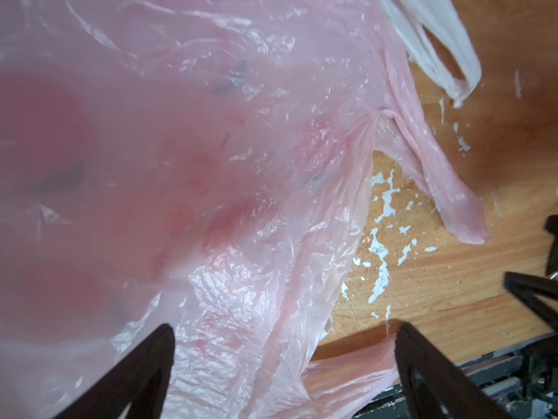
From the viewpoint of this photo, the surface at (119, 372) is 71 mm away.
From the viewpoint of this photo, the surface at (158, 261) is 175 mm away.
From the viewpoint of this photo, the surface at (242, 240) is 187 mm away.
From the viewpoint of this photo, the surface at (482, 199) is 247 mm away.
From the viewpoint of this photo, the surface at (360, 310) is 229 mm away.
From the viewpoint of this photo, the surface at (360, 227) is 210 mm away.
